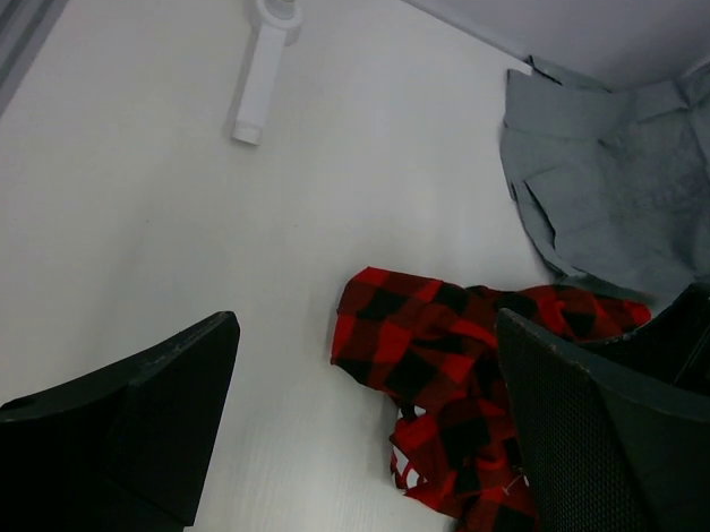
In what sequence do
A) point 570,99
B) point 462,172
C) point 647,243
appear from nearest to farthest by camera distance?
point 462,172 < point 647,243 < point 570,99

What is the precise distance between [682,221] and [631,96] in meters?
0.220

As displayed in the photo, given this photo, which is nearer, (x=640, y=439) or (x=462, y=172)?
(x=640, y=439)

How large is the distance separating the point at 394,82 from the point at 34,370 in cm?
49.6

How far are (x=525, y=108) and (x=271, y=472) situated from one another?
596 millimetres

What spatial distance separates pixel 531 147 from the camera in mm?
627

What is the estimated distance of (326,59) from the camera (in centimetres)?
54.3

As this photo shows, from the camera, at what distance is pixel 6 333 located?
332 mm

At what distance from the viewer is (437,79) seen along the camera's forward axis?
0.608 metres

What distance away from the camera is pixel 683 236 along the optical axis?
0.599 metres

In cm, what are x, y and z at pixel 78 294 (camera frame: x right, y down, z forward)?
(-22.4, 2.3, 35.8)

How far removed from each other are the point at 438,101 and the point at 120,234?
0.428 m

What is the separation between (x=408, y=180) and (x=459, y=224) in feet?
0.268

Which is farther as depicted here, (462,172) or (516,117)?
(516,117)

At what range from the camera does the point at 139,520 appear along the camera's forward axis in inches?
3.51

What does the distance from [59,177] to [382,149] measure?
330 mm

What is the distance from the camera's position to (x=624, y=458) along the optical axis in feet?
0.239

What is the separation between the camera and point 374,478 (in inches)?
15.67

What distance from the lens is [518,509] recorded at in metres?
0.410

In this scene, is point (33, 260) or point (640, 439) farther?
point (33, 260)

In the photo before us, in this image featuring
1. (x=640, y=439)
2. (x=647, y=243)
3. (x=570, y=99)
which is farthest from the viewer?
(x=570, y=99)

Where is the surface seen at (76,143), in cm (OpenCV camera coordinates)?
(-25.1, -11.1, 39.6)

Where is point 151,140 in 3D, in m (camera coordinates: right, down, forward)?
(-0.196, -0.120, 0.424)
